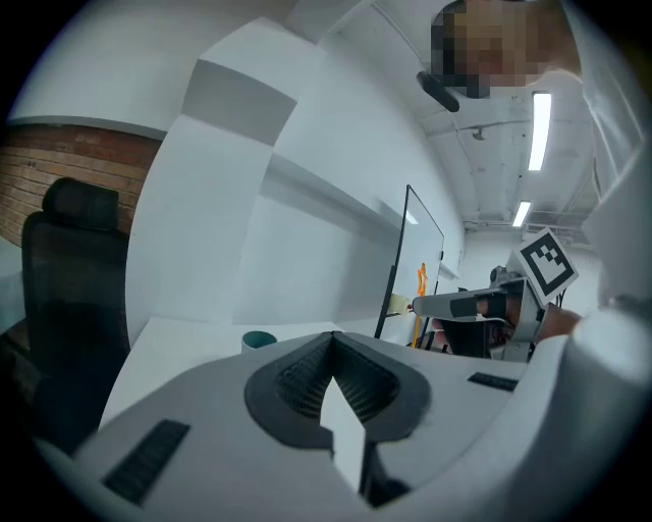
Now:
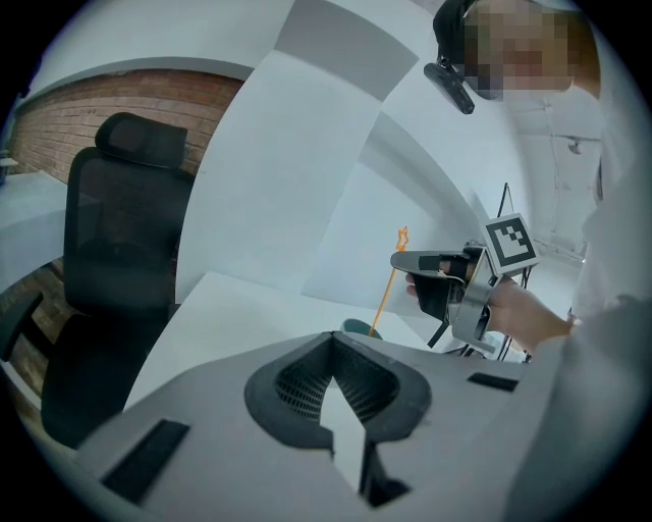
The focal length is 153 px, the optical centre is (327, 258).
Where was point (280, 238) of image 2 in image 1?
[203, 278]
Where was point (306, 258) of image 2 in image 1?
[229, 291]
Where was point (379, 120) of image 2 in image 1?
[277, 160]
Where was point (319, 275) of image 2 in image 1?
[253, 303]
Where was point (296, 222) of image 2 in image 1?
[214, 262]
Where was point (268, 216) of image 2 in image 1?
[190, 262]
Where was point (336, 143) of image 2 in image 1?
[236, 191]
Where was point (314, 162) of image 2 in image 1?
[220, 211]
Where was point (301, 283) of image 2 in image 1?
[230, 313]
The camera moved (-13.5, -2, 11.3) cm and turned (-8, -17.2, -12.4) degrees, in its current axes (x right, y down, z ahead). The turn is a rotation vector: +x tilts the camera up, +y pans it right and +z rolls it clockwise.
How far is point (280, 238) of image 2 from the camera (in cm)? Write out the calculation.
Match in image 1: (203, 278)
Lens distortion: too large to triangulate
Estimated depth ≈ 42.9 cm
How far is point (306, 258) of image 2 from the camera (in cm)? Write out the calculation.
Match in image 1: (229, 291)
Lens distortion: too large to triangulate
Estimated depth ≈ 47.2 cm
